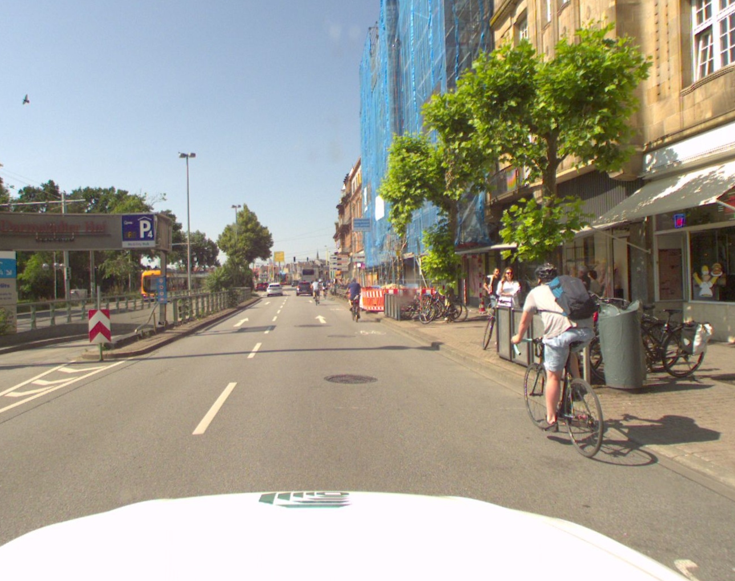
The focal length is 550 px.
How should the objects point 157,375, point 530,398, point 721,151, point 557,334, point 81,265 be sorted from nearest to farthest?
point 557,334 < point 530,398 < point 157,375 < point 721,151 < point 81,265

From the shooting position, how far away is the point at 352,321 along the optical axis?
72.1 ft

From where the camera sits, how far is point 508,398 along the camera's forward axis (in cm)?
770

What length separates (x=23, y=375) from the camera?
998 cm

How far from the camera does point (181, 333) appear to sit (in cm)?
1738

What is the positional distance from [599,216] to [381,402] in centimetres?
869

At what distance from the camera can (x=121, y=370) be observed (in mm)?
10255

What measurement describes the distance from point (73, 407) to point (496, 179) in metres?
18.5

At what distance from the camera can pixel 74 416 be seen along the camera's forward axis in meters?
6.47

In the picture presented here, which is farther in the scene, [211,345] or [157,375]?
[211,345]

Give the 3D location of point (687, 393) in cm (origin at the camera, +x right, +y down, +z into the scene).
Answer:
(376, 122, 725)

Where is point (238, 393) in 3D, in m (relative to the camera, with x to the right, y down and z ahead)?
(-1.89, 1.44, 7.68)

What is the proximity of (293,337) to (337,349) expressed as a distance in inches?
120

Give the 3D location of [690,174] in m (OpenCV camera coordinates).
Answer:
(6.45, -2.35, 12.27)

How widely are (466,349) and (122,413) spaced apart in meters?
7.31

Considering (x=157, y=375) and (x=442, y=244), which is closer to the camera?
(x=157, y=375)

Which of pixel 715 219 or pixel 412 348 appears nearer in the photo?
pixel 412 348

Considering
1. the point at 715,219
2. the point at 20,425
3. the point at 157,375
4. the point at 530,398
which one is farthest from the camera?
the point at 715,219

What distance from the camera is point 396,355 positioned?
464 inches

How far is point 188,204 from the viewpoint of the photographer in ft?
148

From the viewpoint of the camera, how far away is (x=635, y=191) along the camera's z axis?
13653 mm

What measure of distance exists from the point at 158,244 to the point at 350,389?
12.2 m

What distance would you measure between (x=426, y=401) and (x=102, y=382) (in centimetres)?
538
